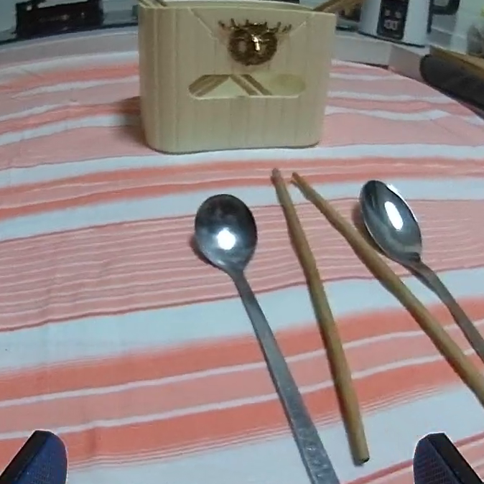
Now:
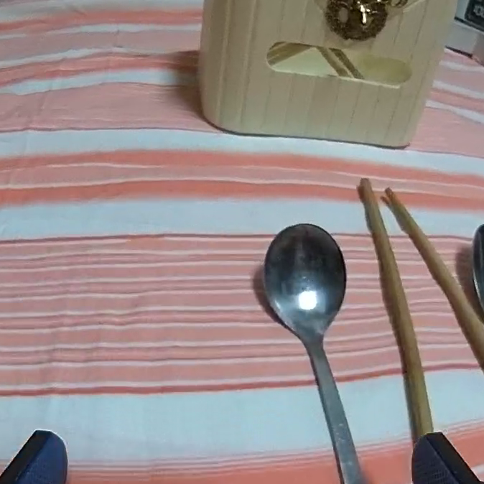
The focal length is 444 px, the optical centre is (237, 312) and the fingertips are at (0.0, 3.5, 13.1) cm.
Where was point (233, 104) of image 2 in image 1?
[168, 131]
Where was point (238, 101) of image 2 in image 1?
[172, 128]
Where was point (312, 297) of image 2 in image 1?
[230, 240]
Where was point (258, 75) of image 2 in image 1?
[185, 106]
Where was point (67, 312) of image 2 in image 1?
[57, 275]
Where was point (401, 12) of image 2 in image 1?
[288, 36]
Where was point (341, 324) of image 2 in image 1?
[258, 261]
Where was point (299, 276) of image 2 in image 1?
[219, 228]
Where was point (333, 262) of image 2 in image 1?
[244, 216]
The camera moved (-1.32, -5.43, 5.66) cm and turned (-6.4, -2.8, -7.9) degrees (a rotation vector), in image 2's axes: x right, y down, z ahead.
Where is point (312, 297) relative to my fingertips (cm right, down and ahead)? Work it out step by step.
Match in image 1: (230, 240)
Lens distortion: small
With the camera's turn undone = (230, 240) rotated by (6.4, 2.8, 7.9) degrees = (265, 189)
Disparity in y = 189 − 297 = -108 px
Pixels from centre = 189 − 312 = -123 px
Depth = (focal length × move down − pixels from centre × move ahead) ÷ disparity = (444 × (-5.43) − (-123) × 5.66) ÷ (-108) = (-2410.92 − (-696.18)) ÷ (-108) = -1714.74 ÷ (-108) = 15.9 cm
Right of the camera = (x − centre x) × depth ÷ focal length = (312 − 237) × 15.9 ÷ 444 = 2.7 cm
Down from the camera = (y − centre y) × depth ÷ focal length = (297 − 312) × 15.9 ÷ 444 = -0.5 cm
From the fingertips = (right, down, depth) − fingertips = (2.7, -0.5, 15.9) − (0.0, 3.5, 13.1) = (2.7, -4.0, 2.8) cm
Between the fingers? no
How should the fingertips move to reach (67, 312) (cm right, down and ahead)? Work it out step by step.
Match in image 1: (57, 275)
Lens distortion: significant, but it mostly cancels in the depth
With the camera's turn undone = (57, 275) rotated by (6.4, 2.8, 7.9) degrees = (89, 203)
Disparity in y = 203 − 312 = -109 px
Pixels from centre = 203 − 312 = -109 px
Depth = (focal length × move down − pixels from centre × move ahead) ÷ disparity = (444 × (-5.43) − (-109) × 5.66) ÷ (-109) = (-2410.92 − (-616.94)) ÷ (-109) = -1793.98 ÷ (-109) = 16.5 cm
Right of the camera ≈ -6.6 cm
Down from the camera ≈ 0.0 cm
From the fingertips = (right, down, depth) − fingertips = (-6.6, 0.0, 16.5) − (0.0, 3.5, 13.1) = (-6.6, -3.5, 3.4) cm
Between the fingers? no
